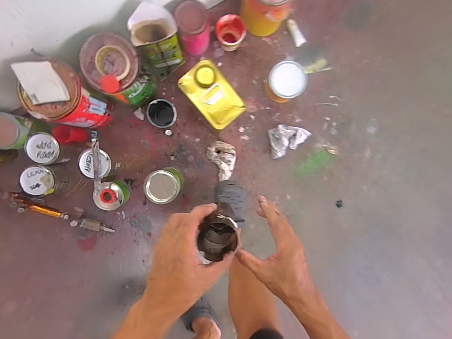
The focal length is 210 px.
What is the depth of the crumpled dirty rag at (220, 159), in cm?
80.3
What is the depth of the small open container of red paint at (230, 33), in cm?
76.0
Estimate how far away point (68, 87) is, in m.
0.61
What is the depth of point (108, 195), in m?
0.73
